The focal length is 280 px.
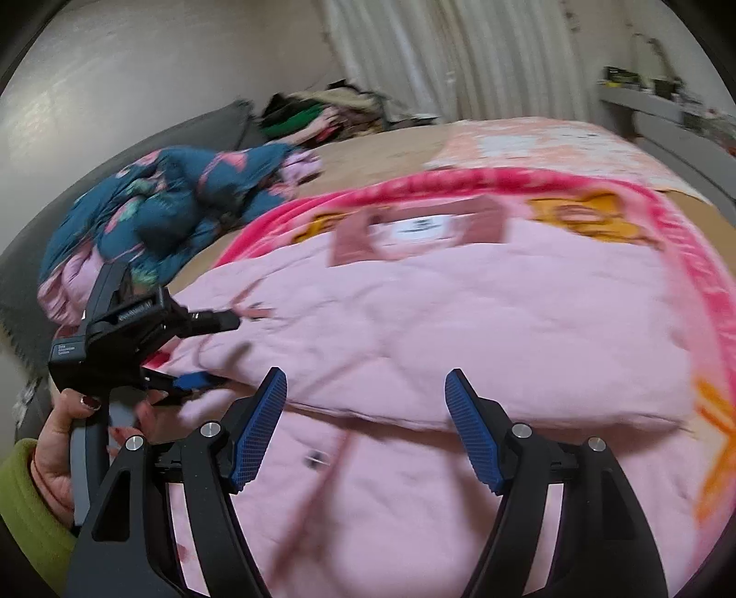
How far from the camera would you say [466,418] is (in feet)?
0.290

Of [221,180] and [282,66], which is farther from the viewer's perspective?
[282,66]

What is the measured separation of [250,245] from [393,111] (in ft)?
7.568

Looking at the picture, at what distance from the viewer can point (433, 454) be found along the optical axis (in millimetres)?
149

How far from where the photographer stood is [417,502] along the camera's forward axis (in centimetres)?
12.8

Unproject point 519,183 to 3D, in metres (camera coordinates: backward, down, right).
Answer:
(-0.397, -0.200, 0.259)

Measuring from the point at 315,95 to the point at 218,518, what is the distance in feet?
8.166

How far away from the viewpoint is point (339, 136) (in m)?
1.775

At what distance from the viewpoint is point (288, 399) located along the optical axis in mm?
196

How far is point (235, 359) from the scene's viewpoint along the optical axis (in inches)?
8.71

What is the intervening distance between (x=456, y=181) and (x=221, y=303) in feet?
1.422

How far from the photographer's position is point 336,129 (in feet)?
5.785

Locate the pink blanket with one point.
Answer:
(699, 258)

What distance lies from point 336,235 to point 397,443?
293mm

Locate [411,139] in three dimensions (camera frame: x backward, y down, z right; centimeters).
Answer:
(-106.8, -70.3, 19.5)

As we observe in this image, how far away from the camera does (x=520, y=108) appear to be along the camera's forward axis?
1.719 m

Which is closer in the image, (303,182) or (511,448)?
(511,448)

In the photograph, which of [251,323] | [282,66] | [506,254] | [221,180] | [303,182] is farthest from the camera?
[282,66]
